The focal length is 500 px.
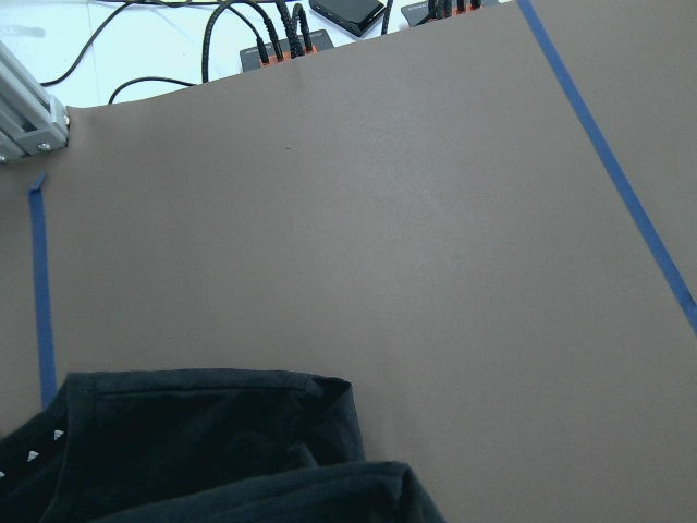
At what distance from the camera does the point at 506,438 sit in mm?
292

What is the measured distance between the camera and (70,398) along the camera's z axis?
0.305m

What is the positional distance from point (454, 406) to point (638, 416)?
107 millimetres

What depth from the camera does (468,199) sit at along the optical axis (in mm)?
350

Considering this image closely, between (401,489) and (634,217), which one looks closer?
(401,489)

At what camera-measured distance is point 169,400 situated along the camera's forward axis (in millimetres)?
304

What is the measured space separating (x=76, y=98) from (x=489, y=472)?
533 mm

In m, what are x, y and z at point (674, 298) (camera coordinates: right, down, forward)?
(0.205, 0.024, 0.318)

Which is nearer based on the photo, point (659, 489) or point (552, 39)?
point (659, 489)

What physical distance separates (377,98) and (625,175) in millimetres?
187

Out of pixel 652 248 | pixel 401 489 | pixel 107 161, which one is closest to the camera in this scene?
pixel 401 489

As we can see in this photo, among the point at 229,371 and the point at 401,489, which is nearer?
the point at 401,489

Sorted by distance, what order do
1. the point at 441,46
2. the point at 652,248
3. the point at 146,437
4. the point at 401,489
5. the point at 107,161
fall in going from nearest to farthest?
1. the point at 401,489
2. the point at 146,437
3. the point at 652,248
4. the point at 107,161
5. the point at 441,46

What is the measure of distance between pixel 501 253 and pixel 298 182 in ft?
0.489

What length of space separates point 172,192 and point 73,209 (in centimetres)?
7.2

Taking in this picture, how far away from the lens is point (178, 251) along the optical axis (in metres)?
0.346

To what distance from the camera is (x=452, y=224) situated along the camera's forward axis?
13.54 inches

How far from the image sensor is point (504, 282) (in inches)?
12.88

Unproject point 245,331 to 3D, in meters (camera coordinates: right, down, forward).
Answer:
(-0.067, 0.046, 0.323)

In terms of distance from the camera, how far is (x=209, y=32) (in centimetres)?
41.9

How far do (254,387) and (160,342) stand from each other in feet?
0.233

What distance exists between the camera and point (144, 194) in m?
0.364

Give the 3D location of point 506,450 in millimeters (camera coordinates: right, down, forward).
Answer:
(90, 110, 290)
